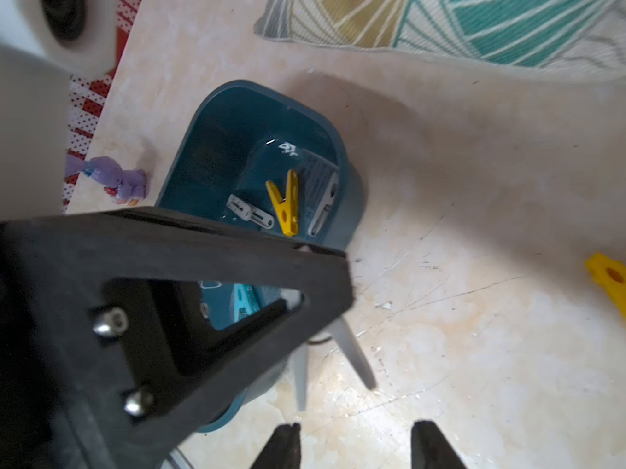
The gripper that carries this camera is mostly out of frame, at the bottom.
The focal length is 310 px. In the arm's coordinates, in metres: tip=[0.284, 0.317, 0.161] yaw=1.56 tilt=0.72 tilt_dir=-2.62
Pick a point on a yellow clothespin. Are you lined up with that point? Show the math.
Yellow clothespin: pixel (623, 284)
Where the gripper would land if it went straight down: (439, 376)
Gap right in the picture ~ 0.108 m
Gap up in the picture ~ 0.058 m
Picture right, in the arm's axes = (cos(yaw), sin(yaw)) = (cos(1.56), sin(1.56)) = (0.011, 1.000)
Picture up, in the arm's axes = (-sin(yaw), cos(yaw)) = (-1.000, 0.011)
Move = gap right * picture right + gap up * picture up = 0.108 * (0.011, 1.000) + 0.058 * (-1.000, 0.011) = (-0.057, 0.109) m
Target = tip + move = (0.284, 0.317) + (-0.057, 0.109) = (0.227, 0.426) m
Length of the move = sqrt((-0.057)**2 + 0.109**2) = 0.123 m
Lined up (within 0.02 m)? 0.123 >= 0.02, so no
